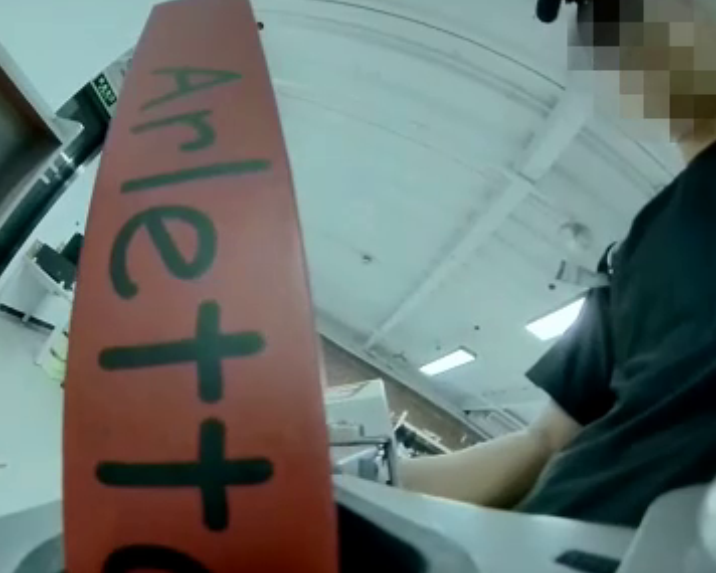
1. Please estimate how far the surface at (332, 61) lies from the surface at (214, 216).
Approx. 2263 mm.
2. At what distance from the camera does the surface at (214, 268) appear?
Approx. 61 mm.
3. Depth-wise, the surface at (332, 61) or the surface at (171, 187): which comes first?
The surface at (171, 187).
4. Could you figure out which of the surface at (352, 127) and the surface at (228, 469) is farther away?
The surface at (352, 127).
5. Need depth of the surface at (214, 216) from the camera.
Approx. 66 mm.
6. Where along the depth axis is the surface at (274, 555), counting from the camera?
Approx. 45 mm.
